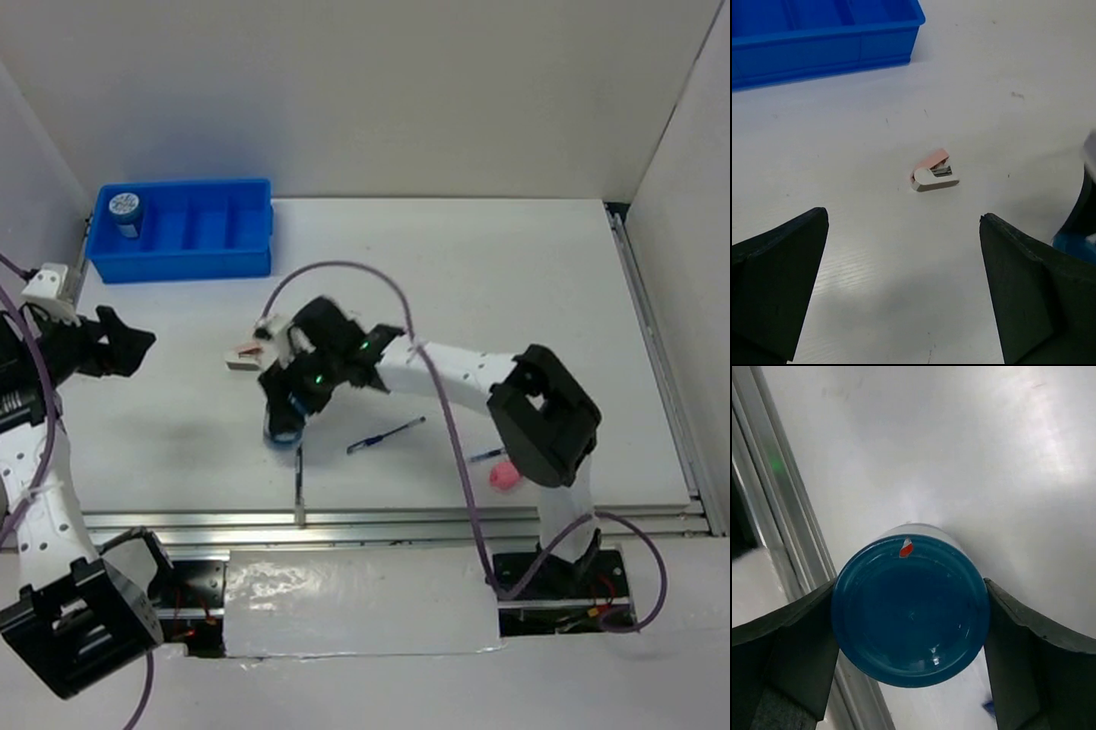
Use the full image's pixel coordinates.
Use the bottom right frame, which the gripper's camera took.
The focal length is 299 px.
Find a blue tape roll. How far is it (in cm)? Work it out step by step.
Pixel: (910, 616)
Edges: (910, 534), (910, 688)
Size in pixels = 688 − 534 = 154 px
Physical size ≈ 6.3 cm
Depth = focal length × physical size ÷ size in pixels = 299 × 6.3 ÷ 154 = 12.2 cm
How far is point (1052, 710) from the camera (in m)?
0.065
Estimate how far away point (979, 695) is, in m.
0.219
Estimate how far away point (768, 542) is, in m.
0.289
